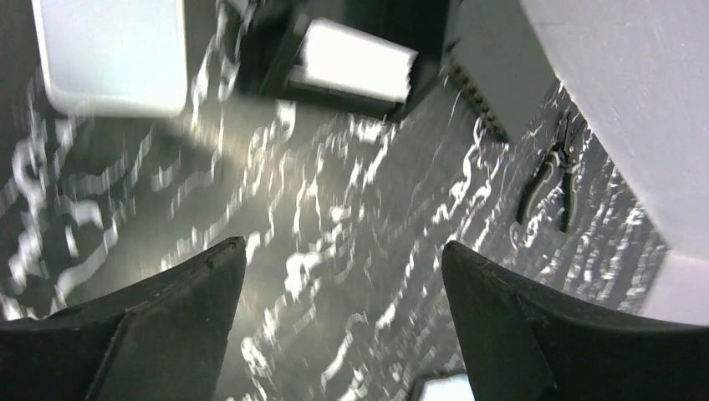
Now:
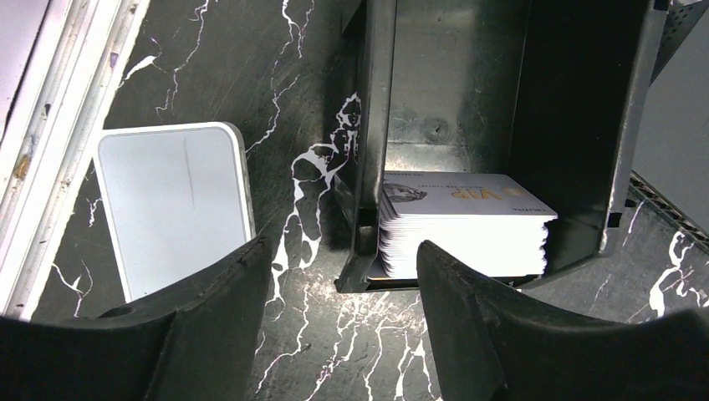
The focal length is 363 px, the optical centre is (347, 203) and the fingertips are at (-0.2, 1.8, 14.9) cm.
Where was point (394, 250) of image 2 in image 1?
[308, 55]
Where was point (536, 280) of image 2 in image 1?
[401, 110]
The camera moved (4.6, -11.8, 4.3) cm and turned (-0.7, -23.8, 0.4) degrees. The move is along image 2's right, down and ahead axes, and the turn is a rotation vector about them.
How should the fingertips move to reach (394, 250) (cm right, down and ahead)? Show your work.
In image 1: (308, 55)
Lens distortion: small
Without the rotation = (308, 55) rotated by (0.7, 23.8, -0.4) degrees = (462, 43)
Shift in y = 43 - 250 = -207 px
Pixels from centre = 43 - 203 = -160 px
Depth = (focal length × move down - pixels from centre × move ahead) / shift = (363 × (-11.8) - (-160) × 4.3) / (-207) = (-4283.4 - (-688)) / (-207) = -3595.4 / (-207) = 17.4 cm
Right of the camera = (x - centre x) × depth / focal length = (394 - 347) × 17.4 / 363 = 2.3 cm
Down from the camera = (y - centre y) × depth / focal length = (250 - 203) × 17.4 / 363 = 2.3 cm
Offset = (right, down, depth) - fingertips = (2.3, 2.3, 17.4) - (-0.2, 1.8, 14.9) = (2.5, 0.5, 2.5) cm
Between the fingers? no
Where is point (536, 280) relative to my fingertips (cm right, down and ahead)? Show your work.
In image 1: (401, 110)
Lens distortion: small
Without the rotation = (401, 110) rotated by (0.7, 23.8, -0.4) degrees = (576, 88)
Shift in y = 88 - 280 = -192 px
Pixels from centre = 88 - 203 = -115 px
Depth = (focal length × move down - pixels from centre × move ahead) / shift = (363 × (-11.8) - (-115) × 4.3) / (-192) = (-4283.4 - (-494.5)) / (-192) = -3788.9 / (-192) = 19.7 cm
Right of the camera = (x - centre x) × depth / focal length = (536 - 347) × 19.7 / 363 = 10.3 cm
Down from the camera = (y - centre y) × depth / focal length = (280 - 203) × 19.7 / 363 = 4.2 cm
Offset = (right, down, depth) - fingertips = (10.3, 4.2, 19.7) - (-0.2, 1.8, 14.9) = (10.5, 2.4, 4.8) cm
Between the fingers? no
